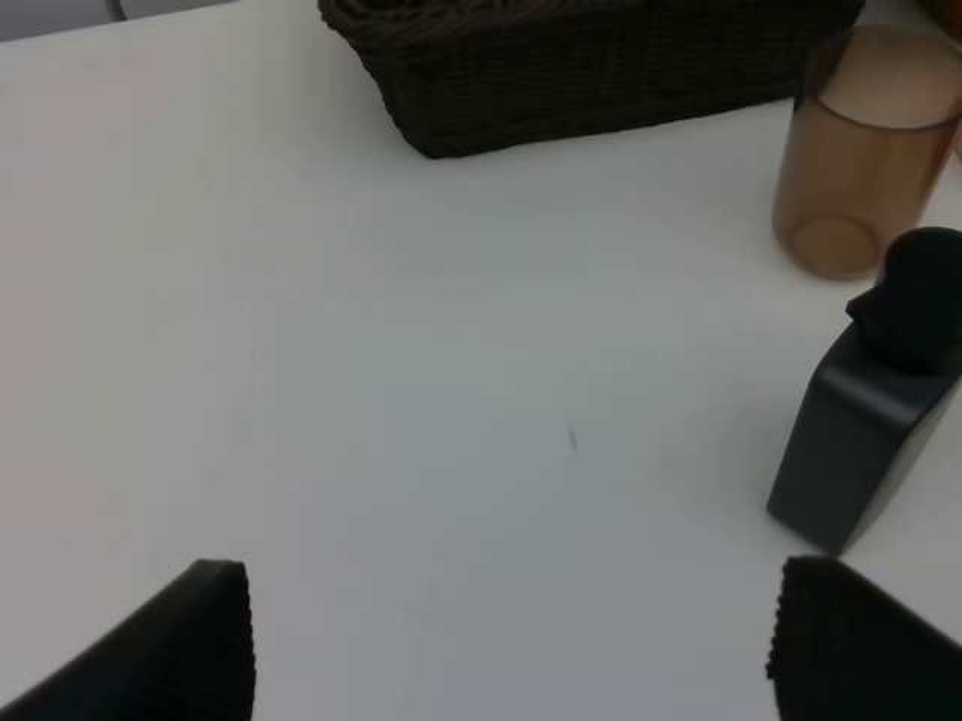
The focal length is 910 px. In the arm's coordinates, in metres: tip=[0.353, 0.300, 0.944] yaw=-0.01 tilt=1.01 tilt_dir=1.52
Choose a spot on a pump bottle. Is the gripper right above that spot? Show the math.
Pump bottle: pixel (872, 422)
Spot straight below the gripper: below the image
Offset right in the image ≈ 0.122 m
Offset up in the image ≈ 0.099 m
Image right, in the arm's axes = (cos(yaw), sin(yaw)) = (cos(-0.01), sin(-0.01)) = (1.000, -0.010)
Image up, in the arm's axes = (-sin(yaw), cos(yaw)) = (0.010, 1.000)
Move = offset right × image right + offset up × image up = 0.122 × (1.000, -0.010) + 0.099 × (0.010, 1.000) = (0.123, 0.098) m
Target = tip + move = (0.353, 0.300) + (0.123, 0.098) = (0.476, 0.398) m
Distance to move = √(0.123² + 0.098²) = 0.157 m
Lined up (within 0.02 m)? 0.157 ≥ 0.02, so no
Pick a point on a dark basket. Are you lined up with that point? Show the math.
Dark basket: pixel (586, 68)
Spot straight below the gripper: below the image
Offset right in the image ≈ 0.060 m
Offset up in the image ≈ 0.338 m
Image right, in the arm's axes = (cos(yaw), sin(yaw)) = (cos(-0.01), sin(-0.01)) = (1.000, -0.010)
Image up, in the arm's axes = (-sin(yaw), cos(yaw)) = (0.010, 1.000)
Move = offset right × image right + offset up × image up = 0.060 × (1.000, -0.010) + 0.338 × (0.010, 1.000) = (0.063, 0.337) m
Target = tip + move = (0.353, 0.300) + (0.063, 0.337) = (0.416, 0.637) m
Distance to move = √(0.063² + 0.337²) = 0.343 m
Lined up (within 0.02 m)? 0.343 ≥ 0.02, so no
